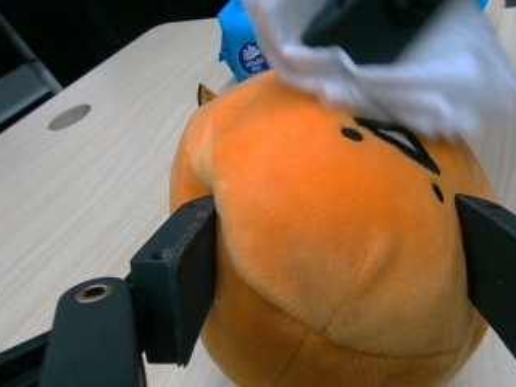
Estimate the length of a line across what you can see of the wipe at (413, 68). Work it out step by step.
True span ≈ 6.8 cm
Endpoints: (274, 68), (511, 68)
Apparent span = 511 - 274 = 237 px
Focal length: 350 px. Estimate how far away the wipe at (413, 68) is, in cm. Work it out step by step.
Distance = focal length * true span / apparent span = 350 * 6.8 / 237 = 10.0 cm
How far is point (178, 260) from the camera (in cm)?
6.4
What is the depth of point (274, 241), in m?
0.071
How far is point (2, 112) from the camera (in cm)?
158.4
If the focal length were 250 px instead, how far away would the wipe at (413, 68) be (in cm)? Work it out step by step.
Distance = focal length * true span / apparent span = 250 * 6.8 / 237 = 7.2 cm
